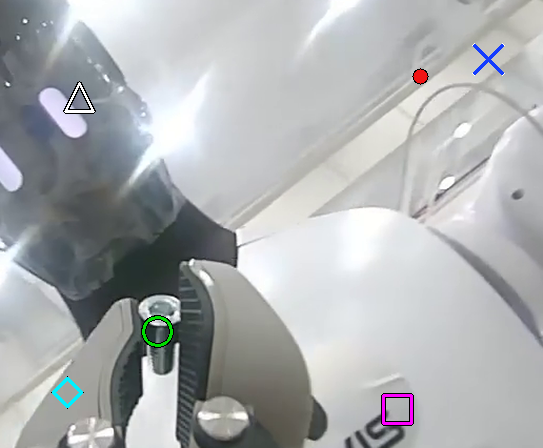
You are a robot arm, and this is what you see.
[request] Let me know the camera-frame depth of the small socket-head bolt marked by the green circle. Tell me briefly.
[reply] 0.11 m, roughly.
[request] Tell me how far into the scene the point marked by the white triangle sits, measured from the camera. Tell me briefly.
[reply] 0.32 m.
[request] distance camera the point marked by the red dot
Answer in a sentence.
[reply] I'd say 5.37 m.
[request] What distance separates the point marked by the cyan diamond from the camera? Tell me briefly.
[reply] 0.09 m or so.
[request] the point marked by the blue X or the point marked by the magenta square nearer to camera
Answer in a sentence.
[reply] The point marked by the magenta square sits closer.
